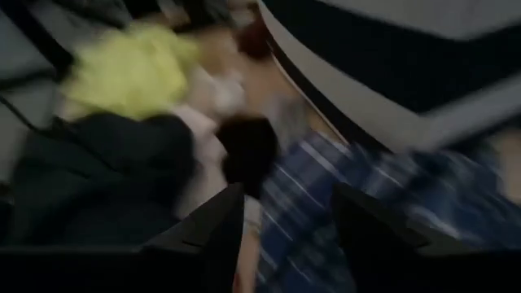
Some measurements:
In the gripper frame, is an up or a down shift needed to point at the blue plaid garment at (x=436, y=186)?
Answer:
Go down.
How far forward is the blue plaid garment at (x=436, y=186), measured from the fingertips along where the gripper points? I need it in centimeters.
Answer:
That'd be 6.8 centimeters.
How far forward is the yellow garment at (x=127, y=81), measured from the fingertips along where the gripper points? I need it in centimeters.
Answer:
That'd be 35.0 centimeters.
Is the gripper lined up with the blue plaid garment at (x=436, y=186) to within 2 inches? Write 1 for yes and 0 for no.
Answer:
0
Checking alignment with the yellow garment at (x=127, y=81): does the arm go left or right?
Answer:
Left, judging by the image.
